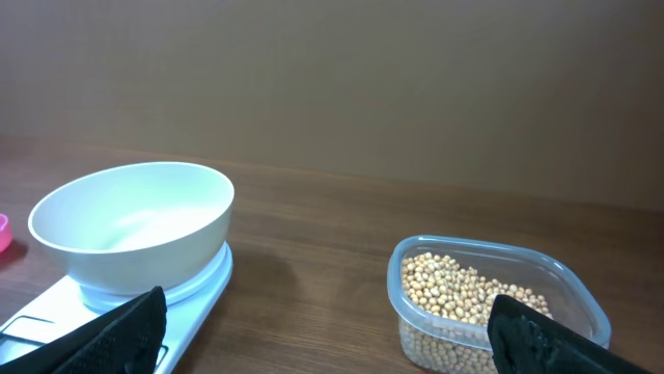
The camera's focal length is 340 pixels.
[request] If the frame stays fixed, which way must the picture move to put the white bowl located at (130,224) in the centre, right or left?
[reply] right
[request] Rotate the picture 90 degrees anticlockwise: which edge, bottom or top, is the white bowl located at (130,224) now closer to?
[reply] bottom
